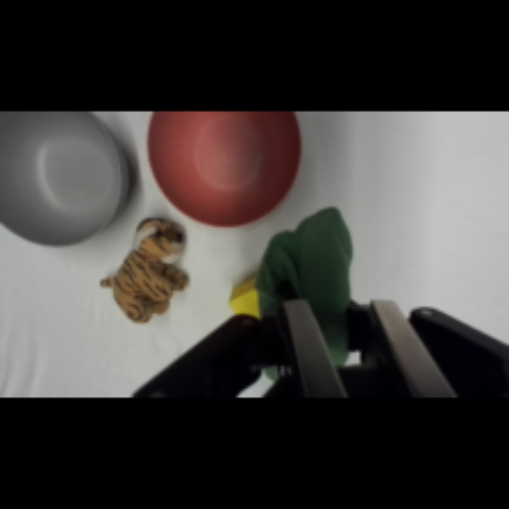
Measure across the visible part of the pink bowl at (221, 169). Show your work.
Physical span ≈ 16.8 cm
Edge pixels: (153, 169), (296, 169)
Span in the image = 296 - 153 = 143 px
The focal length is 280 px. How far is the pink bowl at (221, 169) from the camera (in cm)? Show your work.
Distance = focal length * physical span / span in the image = 280 * 16.8 / 143 = 32.9 cm
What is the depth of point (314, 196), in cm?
37.9
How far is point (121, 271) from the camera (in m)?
0.36
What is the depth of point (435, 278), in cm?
40.7
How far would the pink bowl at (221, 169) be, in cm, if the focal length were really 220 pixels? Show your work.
Distance = focal length * physical span / span in the image = 220 * 16.8 / 143 = 25.8 cm
